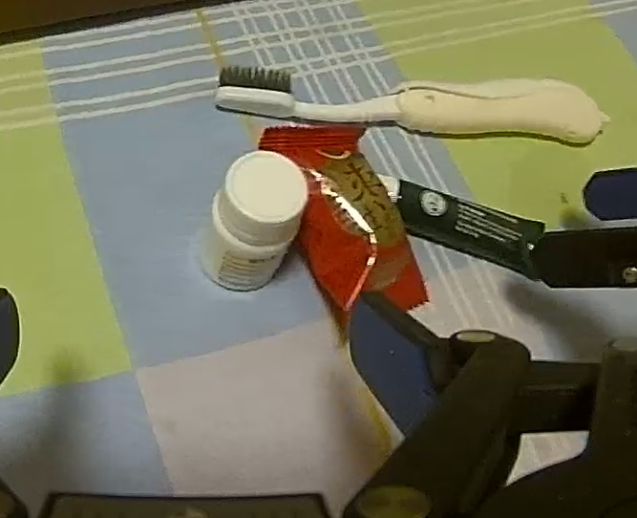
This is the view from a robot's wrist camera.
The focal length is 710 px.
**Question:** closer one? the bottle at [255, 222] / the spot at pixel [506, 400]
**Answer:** spot at pixel [506, 400]

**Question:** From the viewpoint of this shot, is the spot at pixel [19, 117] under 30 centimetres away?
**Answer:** Yes.

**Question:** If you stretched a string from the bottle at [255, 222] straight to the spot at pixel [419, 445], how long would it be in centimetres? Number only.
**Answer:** 13.1

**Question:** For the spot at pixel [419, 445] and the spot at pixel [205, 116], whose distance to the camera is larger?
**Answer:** spot at pixel [205, 116]

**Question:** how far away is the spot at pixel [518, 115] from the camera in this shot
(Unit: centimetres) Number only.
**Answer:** 29.5

